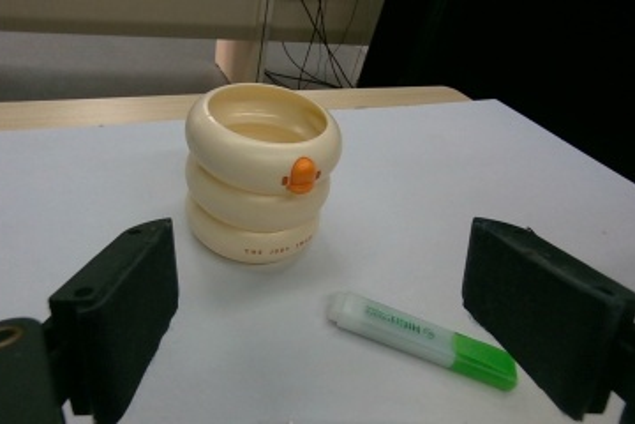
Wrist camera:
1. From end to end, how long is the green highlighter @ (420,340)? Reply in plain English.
Roughly 121 millimeters at its longest.
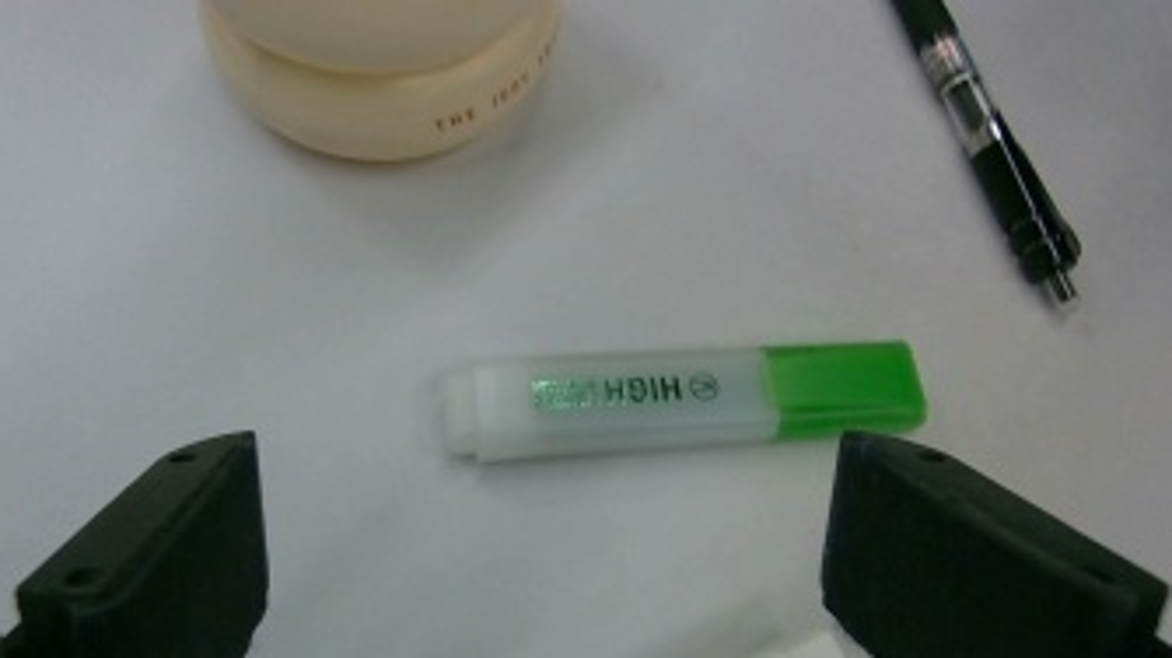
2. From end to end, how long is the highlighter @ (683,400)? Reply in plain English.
Roughly 120 millimeters at its longest.
